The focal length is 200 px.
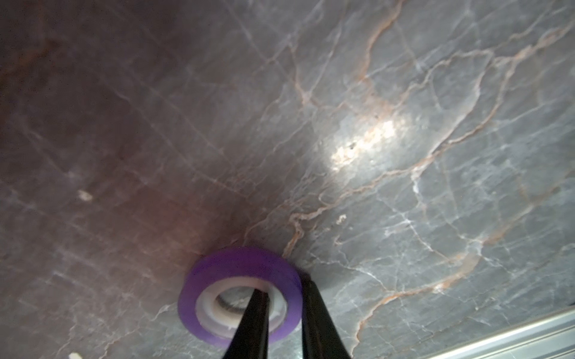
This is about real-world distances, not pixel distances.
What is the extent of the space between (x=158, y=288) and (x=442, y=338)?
0.159 metres

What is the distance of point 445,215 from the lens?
0.084m

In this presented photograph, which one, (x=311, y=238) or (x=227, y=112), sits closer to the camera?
(x=227, y=112)

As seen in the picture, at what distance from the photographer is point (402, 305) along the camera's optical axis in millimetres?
106

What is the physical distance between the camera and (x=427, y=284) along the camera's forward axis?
0.329 ft

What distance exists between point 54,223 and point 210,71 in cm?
8.1

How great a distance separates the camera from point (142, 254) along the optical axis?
0.083m

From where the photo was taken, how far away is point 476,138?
72 millimetres

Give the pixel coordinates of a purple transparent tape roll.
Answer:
(236, 264)

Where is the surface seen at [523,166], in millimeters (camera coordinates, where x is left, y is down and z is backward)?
(-91, -4, -77)

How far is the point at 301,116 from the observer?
0.065 metres

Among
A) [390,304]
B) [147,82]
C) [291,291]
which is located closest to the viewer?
[147,82]

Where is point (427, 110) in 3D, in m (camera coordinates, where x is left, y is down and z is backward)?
(-0.047, -0.021, -0.067)

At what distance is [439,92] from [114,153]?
10.8 cm

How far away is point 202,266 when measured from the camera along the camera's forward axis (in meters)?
0.082

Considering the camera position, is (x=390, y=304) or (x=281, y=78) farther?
(x=390, y=304)

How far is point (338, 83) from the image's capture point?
6.2 centimetres

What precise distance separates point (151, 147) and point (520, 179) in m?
0.138
